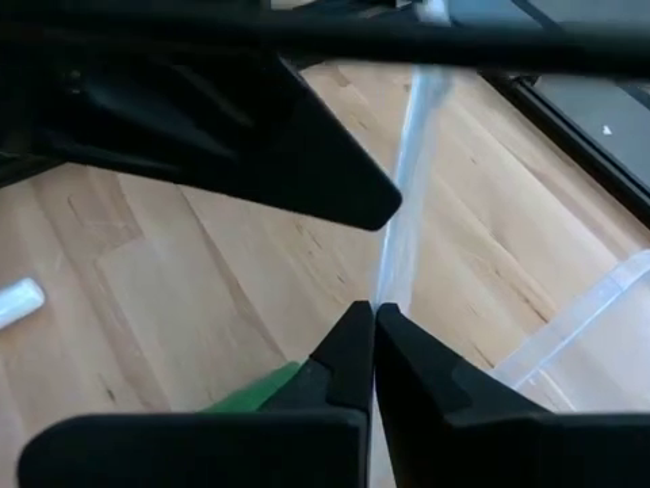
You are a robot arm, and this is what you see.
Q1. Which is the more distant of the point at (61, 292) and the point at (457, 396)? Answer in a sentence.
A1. I'd go with the point at (61, 292).

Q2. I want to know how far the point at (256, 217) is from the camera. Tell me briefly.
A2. About 39.3 cm from the camera.

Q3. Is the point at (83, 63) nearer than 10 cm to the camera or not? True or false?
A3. true

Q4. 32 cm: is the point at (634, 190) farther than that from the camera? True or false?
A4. true

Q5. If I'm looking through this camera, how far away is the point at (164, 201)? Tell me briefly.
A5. 39.5 cm.

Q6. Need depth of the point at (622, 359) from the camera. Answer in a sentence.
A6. That's 35.4 cm.

